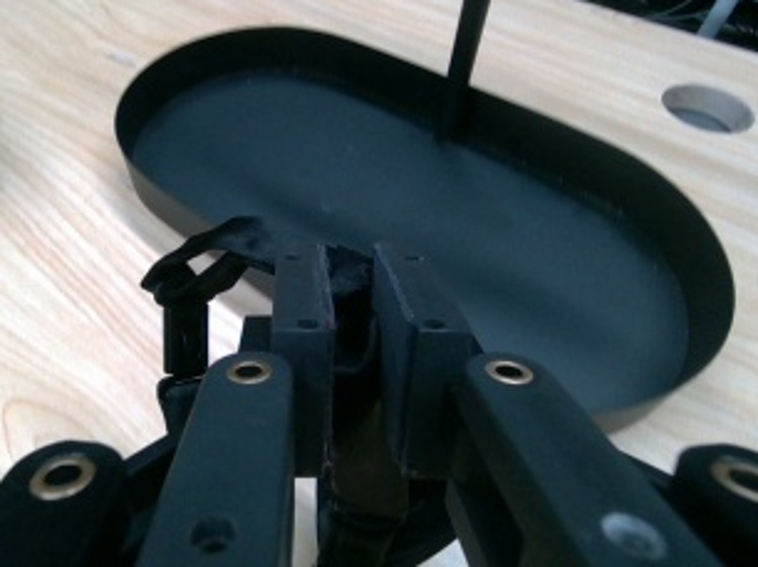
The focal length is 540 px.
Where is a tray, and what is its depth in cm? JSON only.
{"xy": [704, 263], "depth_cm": 21.8}
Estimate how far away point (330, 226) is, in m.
0.26
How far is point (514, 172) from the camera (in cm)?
28.0
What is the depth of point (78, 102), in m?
0.33
